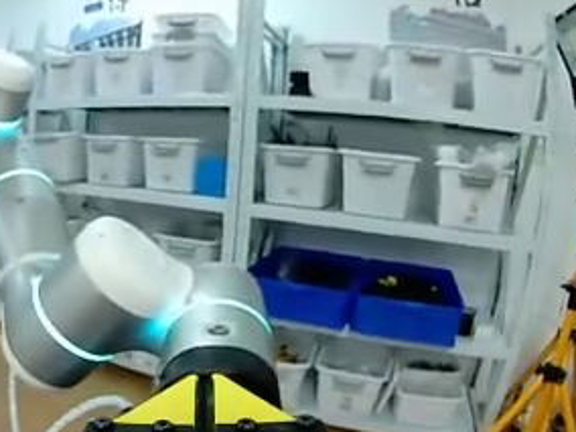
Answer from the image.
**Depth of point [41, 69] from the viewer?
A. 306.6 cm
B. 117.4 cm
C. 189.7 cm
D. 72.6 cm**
C

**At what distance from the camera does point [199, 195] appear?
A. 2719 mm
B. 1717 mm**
B

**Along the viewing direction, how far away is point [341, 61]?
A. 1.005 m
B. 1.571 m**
B

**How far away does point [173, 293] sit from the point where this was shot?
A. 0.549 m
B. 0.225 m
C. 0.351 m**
C

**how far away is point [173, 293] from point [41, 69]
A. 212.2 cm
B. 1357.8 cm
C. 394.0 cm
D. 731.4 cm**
A

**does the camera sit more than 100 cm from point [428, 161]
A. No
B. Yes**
B

